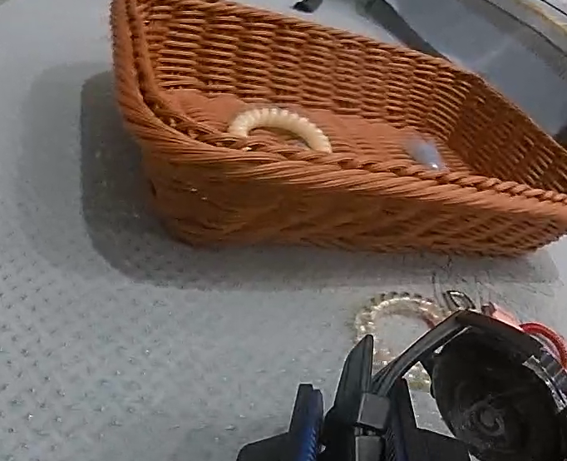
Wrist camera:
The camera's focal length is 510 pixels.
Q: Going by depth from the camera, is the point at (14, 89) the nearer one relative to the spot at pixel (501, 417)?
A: no
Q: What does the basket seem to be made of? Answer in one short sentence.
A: It seems to be made of woven wicker or a wicker-like plastic.
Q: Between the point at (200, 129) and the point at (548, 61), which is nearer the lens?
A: point at (200, 129)
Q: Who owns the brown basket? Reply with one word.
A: Unknown
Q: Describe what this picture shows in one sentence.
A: A brown woven basket with a cream ring-shaped item inside sits on a grey textured surface, with a clear beaded loop and a black object near the gripper in front of it.
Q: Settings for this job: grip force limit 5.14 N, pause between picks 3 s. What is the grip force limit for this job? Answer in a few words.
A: 5.14 N
